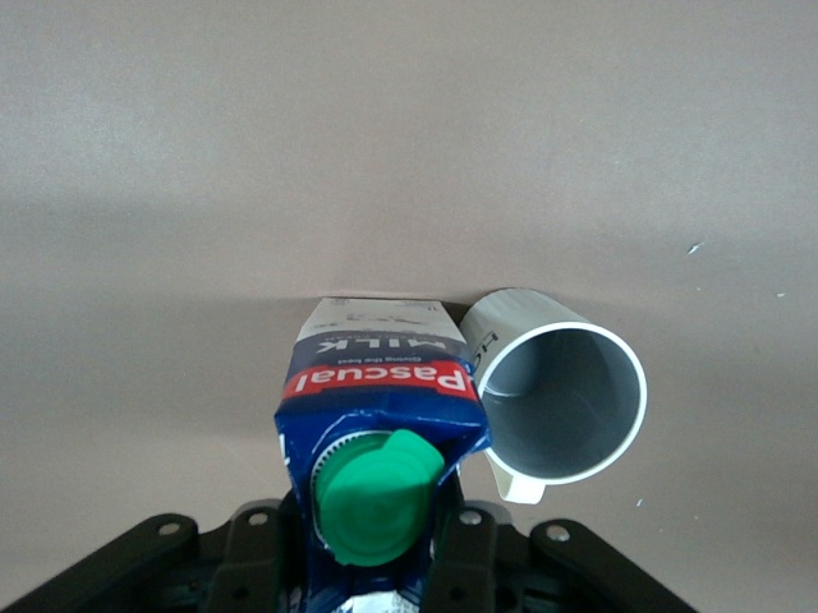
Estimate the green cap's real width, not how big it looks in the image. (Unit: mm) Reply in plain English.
The true width of the green cap is 30 millimetres.
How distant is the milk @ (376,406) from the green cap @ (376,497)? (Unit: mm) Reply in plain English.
The milk lies at a distance from the green cap of about 23 millimetres.
